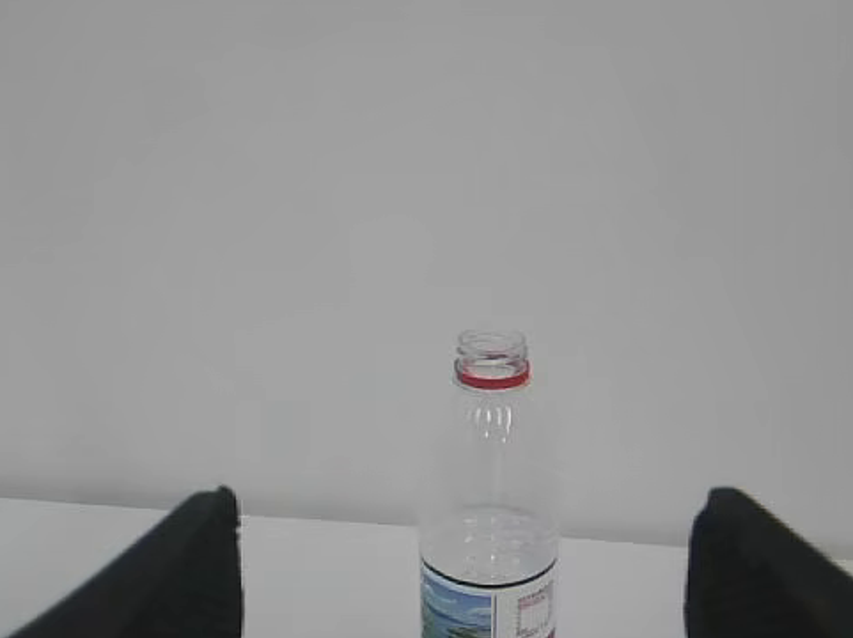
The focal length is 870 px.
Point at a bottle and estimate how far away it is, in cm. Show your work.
Pixel: (488, 530)
Endpoints: (422, 564), (554, 564)
Apparent size = 554 - 422 = 132 px
Real size: about 5.6 cm
Depth = focal length * real size / apparent size = 870 * 5.6 / 132 = 36.9 cm
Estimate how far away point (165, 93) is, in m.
0.57
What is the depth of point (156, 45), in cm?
55.5
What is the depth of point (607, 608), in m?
0.54
